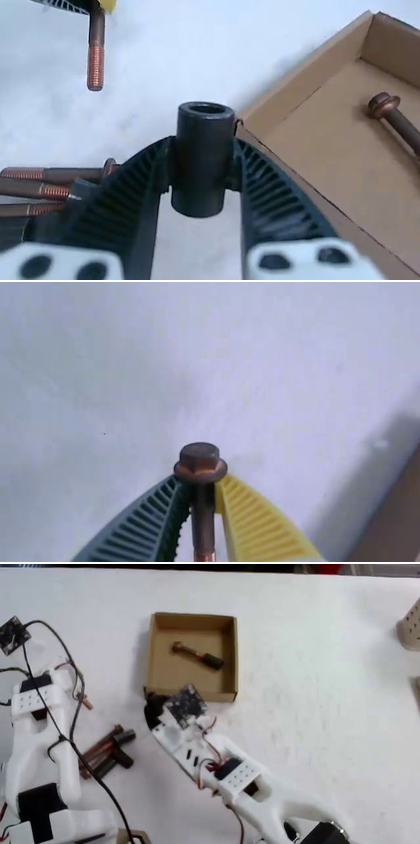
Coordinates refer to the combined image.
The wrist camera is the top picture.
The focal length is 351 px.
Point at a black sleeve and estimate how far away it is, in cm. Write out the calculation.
Pixel: (203, 124)
Edges: (198, 218), (208, 102)
Span in pixels = sqrt((208 - 198)^2 + (218 - 102)^2) = 116 px
Real span ≈ 4.2 cm
Distance from the camera = focal length * real span / span in pixels = 351 * 4.2 / 116 = 12.7 cm
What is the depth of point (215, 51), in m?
0.29
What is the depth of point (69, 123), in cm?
23.3
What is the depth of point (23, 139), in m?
0.22
